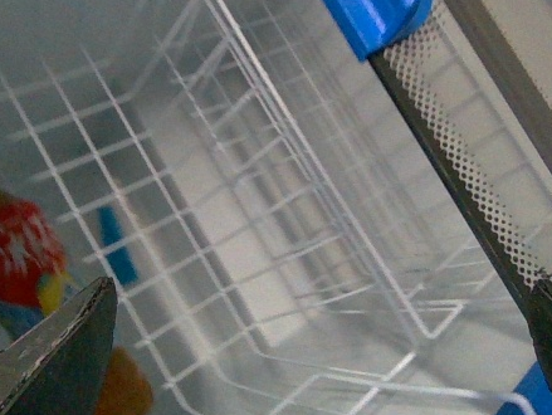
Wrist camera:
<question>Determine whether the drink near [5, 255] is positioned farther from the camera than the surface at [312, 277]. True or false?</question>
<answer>False</answer>
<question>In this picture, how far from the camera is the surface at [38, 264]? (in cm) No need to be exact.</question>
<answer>Close to 35 centimetres.</answer>
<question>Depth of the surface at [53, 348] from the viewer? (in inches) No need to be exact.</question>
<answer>The surface at [53, 348] sits about 3 inches away.</answer>
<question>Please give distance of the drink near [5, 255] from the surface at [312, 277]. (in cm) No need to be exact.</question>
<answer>Estimated: 33 centimetres.</answer>
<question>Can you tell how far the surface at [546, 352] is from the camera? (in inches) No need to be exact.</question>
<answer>It's roughly 4 inches from the lens.</answer>
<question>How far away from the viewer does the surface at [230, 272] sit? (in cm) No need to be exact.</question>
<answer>Roughly 54 centimetres from the viewpoint.</answer>
